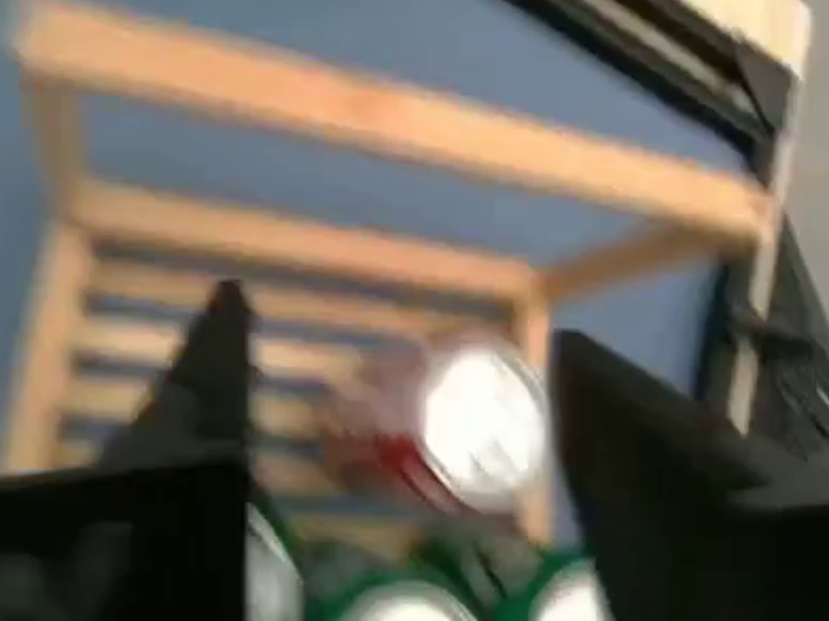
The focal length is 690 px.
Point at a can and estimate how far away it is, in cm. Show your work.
Pixel: (437, 412)
Opposite edges: (435, 340), (435, 507)
Span in pixels = 507 - 340 = 167 px
True span ≈ 5.6 cm
Depth = focal length × true span / span in pixels = 690 × 5.6 / 167 = 23.1 cm
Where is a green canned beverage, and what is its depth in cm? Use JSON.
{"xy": [361, 588], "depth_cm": 21.0}
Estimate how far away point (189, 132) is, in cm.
34.4
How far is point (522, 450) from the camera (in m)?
0.23
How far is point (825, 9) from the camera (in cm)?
203.1
